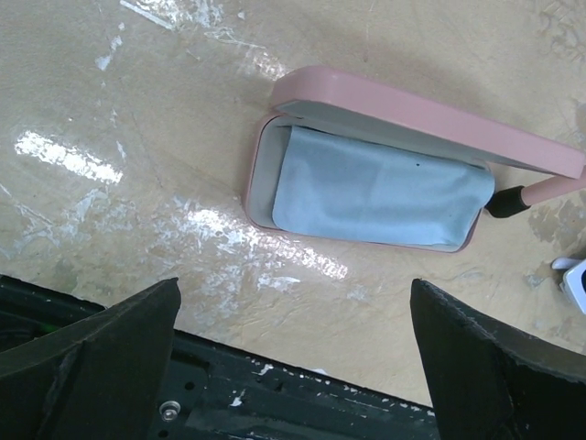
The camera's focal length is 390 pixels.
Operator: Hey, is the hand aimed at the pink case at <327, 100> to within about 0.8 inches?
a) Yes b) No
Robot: b
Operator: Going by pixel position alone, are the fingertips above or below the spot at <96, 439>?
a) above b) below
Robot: a
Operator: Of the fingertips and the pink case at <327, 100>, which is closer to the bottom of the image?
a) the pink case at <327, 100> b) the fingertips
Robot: b
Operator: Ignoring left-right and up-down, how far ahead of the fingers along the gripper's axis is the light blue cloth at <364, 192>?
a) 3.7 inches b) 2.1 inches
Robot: a
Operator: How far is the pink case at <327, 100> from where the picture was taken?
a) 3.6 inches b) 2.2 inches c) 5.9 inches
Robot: c
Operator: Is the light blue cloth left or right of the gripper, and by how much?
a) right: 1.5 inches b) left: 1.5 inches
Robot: a
